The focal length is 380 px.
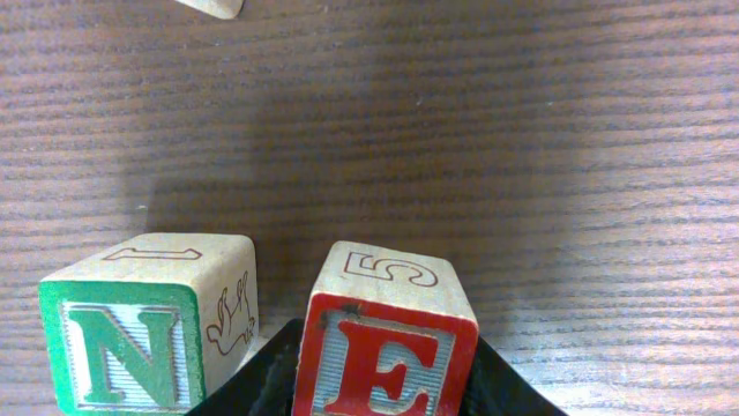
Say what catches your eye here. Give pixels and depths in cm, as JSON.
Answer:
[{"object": "table", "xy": [521, 138], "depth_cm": 8.7}]

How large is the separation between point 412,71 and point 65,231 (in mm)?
97

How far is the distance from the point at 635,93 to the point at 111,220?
0.427 feet

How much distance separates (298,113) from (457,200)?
0.141 feet

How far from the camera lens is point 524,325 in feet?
0.316

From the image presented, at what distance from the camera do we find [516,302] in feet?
0.313

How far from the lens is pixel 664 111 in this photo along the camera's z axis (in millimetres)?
84

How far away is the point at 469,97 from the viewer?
0.085 meters

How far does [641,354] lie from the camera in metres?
0.097

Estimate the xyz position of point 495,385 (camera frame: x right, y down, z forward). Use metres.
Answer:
(0.021, 0.030, 0.063)

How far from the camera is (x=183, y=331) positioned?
67 mm

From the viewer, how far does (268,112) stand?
0.088 m

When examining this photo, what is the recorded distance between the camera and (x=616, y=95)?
8.4 centimetres

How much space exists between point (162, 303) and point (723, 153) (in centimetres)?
12.3

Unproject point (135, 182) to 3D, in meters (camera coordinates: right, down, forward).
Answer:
(-0.059, -0.007, 0.093)
